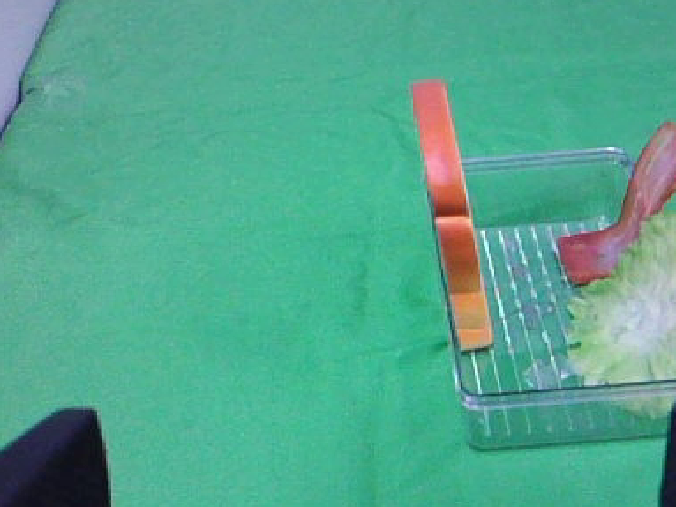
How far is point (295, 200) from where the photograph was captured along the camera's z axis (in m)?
0.619

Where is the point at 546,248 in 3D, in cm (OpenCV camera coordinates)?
(13.6, -0.3, 56.4)

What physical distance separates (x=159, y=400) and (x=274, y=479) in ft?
0.287

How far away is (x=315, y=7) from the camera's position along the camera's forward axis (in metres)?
0.827

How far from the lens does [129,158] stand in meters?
0.670

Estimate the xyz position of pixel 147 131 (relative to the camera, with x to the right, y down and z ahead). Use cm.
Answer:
(-15.0, -9.6, 69.4)

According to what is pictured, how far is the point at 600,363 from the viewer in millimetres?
484

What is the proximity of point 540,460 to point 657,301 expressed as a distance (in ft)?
0.374

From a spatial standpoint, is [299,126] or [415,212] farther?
[299,126]

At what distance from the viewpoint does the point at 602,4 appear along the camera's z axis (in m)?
0.793

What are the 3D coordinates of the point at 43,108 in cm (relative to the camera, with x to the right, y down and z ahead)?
(-24.2, -11.9, 73.0)

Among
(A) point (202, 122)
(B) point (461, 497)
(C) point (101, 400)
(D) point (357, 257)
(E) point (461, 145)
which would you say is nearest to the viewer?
(B) point (461, 497)

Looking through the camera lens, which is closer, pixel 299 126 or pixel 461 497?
pixel 461 497

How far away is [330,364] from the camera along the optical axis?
507mm

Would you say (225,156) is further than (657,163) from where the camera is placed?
Yes

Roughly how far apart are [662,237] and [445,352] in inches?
5.48

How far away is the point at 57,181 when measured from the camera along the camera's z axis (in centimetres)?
65.6

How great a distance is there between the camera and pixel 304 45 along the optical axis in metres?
0.779

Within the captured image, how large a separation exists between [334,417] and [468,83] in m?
0.345

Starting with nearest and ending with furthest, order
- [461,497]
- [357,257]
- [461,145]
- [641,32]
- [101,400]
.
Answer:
1. [461,497]
2. [101,400]
3. [357,257]
4. [461,145]
5. [641,32]

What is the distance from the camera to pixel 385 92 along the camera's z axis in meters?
0.713

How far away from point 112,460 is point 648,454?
0.922ft

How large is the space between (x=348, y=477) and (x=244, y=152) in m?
0.297
